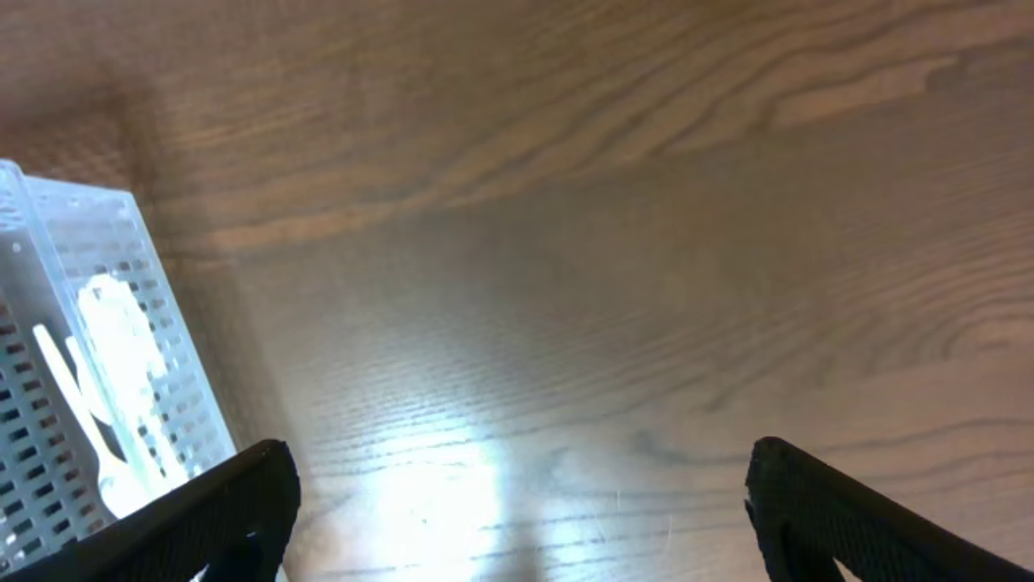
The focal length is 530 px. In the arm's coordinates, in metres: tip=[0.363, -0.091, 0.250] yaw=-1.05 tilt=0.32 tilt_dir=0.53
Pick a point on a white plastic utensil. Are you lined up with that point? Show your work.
White plastic utensil: pixel (123, 493)
Where the gripper would land: (515, 299)
Offset right in the picture ≈ -0.278 m
Offset up in the picture ≈ -0.140 m
Picture right, in the arm's axes = (cos(yaw), sin(yaw)) = (cos(-1.05), sin(-1.05)) = (0.498, -0.867)
Picture up, in the arm's axes = (-sin(yaw), cos(yaw)) = (0.867, 0.498)
Move = offset right × picture right + offset up × picture up = -0.278 × (0.498, -0.867) + (-0.140) × (0.867, 0.498) = (-0.260, 0.171) m
New position = tip + move = (0.363, -0.091) + (-0.260, 0.171) = (0.103, 0.080) m
Distance to move = √((-0.260)² + 0.171²) = 0.311 m
Lined up (within 0.02 m)? 0.311 ≥ 0.02, so no
